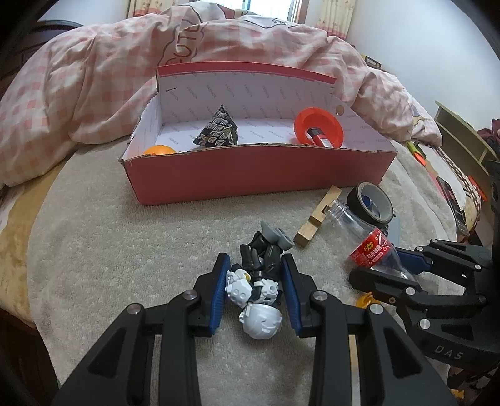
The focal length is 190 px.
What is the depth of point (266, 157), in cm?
13.9
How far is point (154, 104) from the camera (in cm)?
19.1
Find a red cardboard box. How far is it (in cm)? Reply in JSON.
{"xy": [262, 97], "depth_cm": 25.2}
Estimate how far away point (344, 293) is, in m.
0.12
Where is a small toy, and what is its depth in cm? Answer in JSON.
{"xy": [252, 282], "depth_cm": 9.8}
